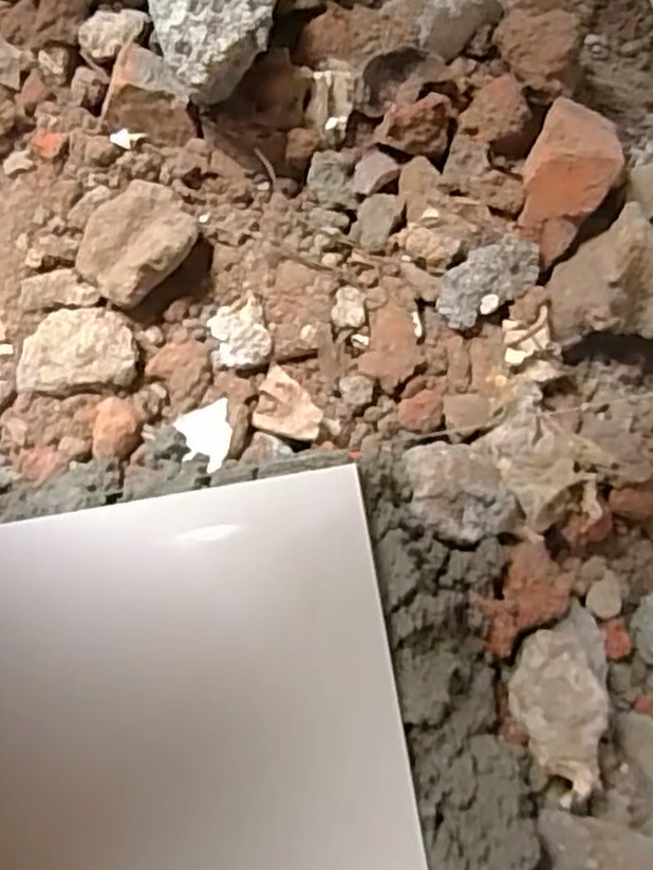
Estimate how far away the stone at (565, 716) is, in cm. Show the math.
Edges: (574, 604), (574, 803)
True size ≈ 10.1 cm
Apparent size = 803 − 604 = 199 px
Focal length ≈ 790 px
Depth = focal length × true size ÷ apparent size = 790 × 10.1 ÷ 199 = 40.1 cm
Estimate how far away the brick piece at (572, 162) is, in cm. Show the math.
Edges: (569, 99), (569, 221)
True size ≈ 6.8 cm
Apparent size = 221 − 99 = 122 px
Depth = focal length × true size ÷ apparent size = 790 × 6.8 ÷ 122 = 44.0 cm
